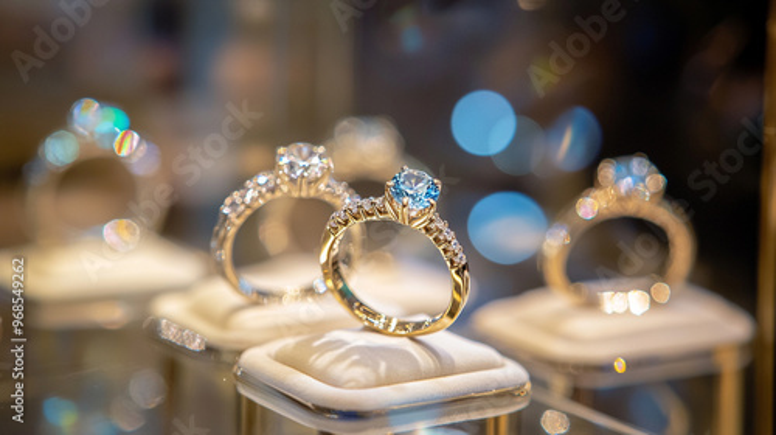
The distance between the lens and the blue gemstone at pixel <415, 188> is 20.9 cm.
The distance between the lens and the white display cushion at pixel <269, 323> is 23.4 cm.
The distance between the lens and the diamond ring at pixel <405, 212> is 20.9 cm.
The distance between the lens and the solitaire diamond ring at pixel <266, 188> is 23.8 cm.
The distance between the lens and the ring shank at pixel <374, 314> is 21.8 cm.
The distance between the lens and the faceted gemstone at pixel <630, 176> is 26.2 cm.
